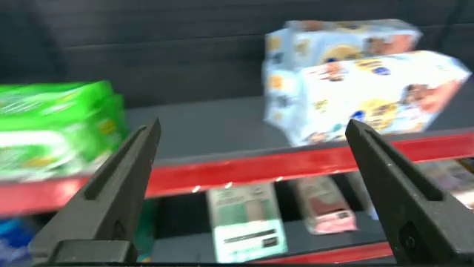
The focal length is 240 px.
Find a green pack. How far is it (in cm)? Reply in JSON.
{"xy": [55, 137], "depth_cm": 28.4}
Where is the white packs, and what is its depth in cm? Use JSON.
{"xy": [370, 89], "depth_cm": 27.6}
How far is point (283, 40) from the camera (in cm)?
42.4
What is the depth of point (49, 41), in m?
0.522
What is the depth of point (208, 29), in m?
0.521
